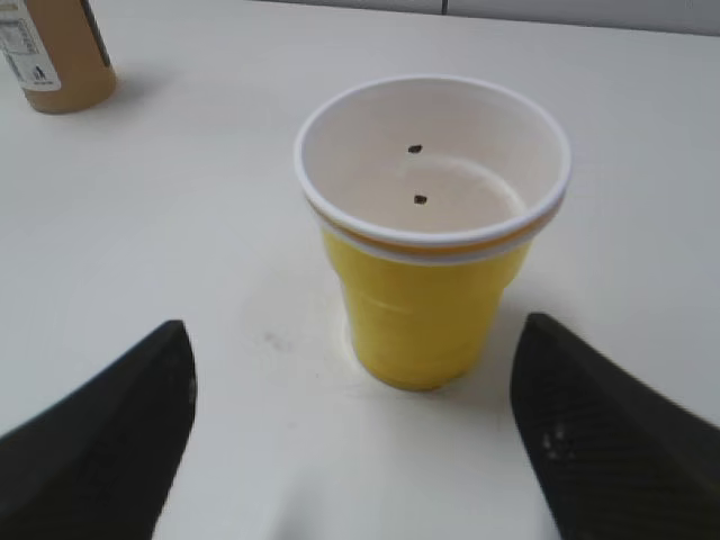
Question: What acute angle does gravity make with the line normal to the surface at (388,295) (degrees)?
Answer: 79°

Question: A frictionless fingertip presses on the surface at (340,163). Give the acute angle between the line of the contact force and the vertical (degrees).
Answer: 72°

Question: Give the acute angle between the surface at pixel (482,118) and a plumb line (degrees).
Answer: 13°

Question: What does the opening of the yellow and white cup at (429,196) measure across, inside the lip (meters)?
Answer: 0.065 meters

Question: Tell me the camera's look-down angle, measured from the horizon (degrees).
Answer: 48°

